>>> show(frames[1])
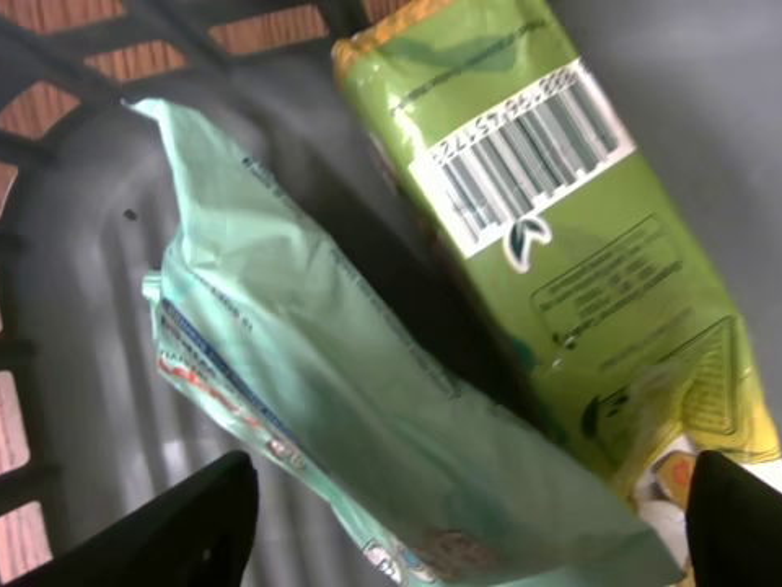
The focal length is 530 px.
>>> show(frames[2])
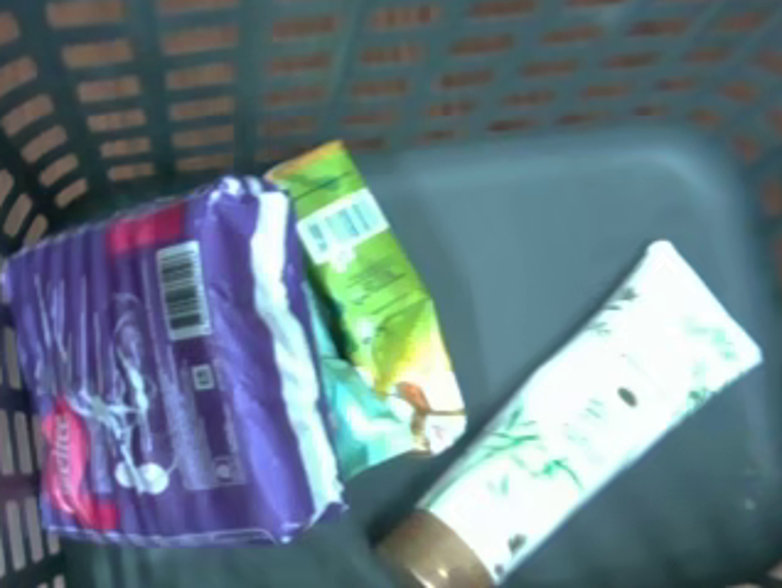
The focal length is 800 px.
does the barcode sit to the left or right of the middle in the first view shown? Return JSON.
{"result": "right"}
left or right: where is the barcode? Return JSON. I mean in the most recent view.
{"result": "left"}
